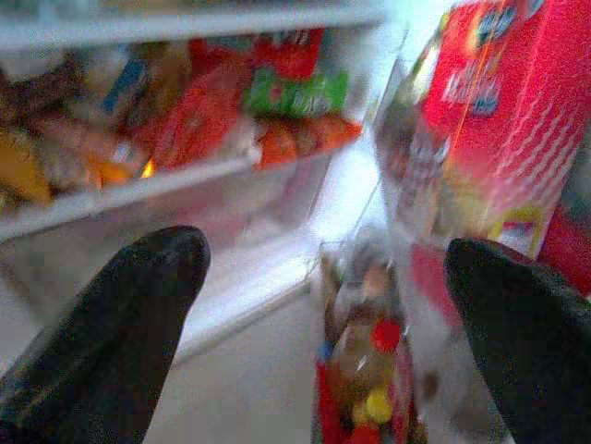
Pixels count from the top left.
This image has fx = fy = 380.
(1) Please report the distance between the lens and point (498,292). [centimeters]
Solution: 8.1 cm, roughly.
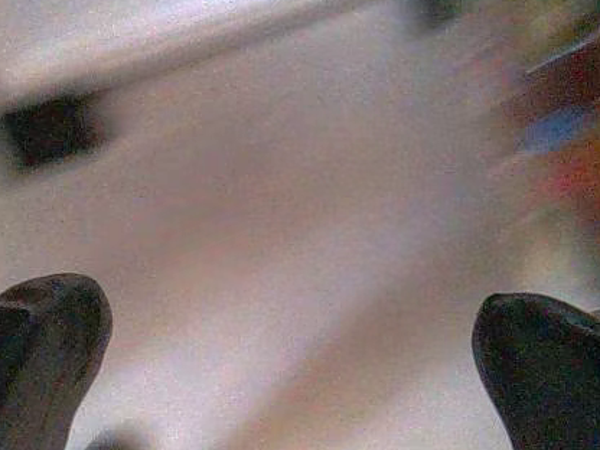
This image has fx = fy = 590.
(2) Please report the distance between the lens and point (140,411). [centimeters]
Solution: 58.8 cm, roughly.
